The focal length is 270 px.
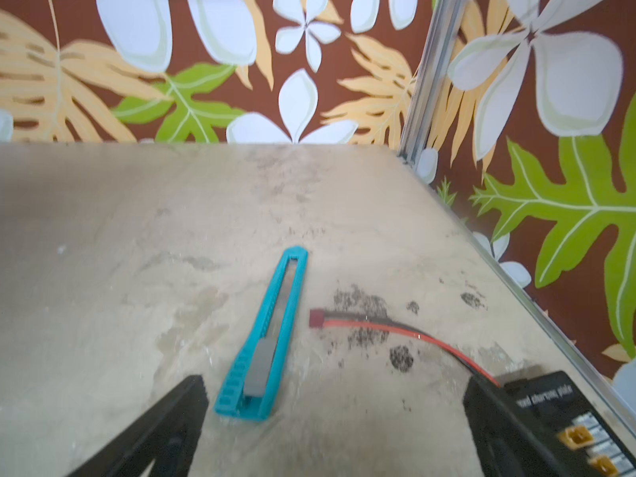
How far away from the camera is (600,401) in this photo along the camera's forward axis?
0.598 ft

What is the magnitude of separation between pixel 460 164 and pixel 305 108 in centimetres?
27.0

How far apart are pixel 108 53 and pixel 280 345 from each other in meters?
0.430

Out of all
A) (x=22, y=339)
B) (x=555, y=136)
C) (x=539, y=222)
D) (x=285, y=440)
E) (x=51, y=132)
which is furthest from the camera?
(x=51, y=132)

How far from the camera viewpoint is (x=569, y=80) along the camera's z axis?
0.252 meters

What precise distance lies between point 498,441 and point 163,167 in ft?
1.387

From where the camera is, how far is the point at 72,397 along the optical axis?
0.171 meters

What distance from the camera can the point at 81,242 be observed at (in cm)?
26.5

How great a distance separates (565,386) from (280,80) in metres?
0.470

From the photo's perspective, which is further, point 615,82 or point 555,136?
point 555,136

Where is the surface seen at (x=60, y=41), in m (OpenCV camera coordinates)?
(-0.323, -0.231, 0.357)

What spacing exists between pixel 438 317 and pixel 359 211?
0.153 m

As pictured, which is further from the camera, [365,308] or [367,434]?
[365,308]

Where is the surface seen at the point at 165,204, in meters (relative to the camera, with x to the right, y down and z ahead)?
(-0.171, -0.036, 0.314)

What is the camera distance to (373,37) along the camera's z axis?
1.343 feet

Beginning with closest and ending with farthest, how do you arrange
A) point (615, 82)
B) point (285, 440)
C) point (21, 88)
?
point (285, 440) < point (615, 82) < point (21, 88)

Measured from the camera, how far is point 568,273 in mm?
269

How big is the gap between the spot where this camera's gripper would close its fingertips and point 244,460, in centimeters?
9.8

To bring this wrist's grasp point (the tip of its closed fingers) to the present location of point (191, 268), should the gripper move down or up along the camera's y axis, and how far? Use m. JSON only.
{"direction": "up", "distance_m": 0.026}

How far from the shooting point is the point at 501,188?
0.342 metres

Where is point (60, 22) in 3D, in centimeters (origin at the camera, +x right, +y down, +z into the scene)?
(-31.3, -24.6, 34.6)

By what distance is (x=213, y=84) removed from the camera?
41.2 centimetres

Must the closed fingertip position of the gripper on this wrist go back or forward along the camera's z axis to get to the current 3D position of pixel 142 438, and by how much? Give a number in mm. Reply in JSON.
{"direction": "back", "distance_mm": 26}

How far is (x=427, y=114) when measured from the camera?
0.470 meters

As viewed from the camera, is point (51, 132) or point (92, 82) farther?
point (51, 132)

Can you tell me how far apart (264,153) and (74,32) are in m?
0.260

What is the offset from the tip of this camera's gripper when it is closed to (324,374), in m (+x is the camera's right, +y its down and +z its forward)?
(-0.001, 0.038, 0.092)
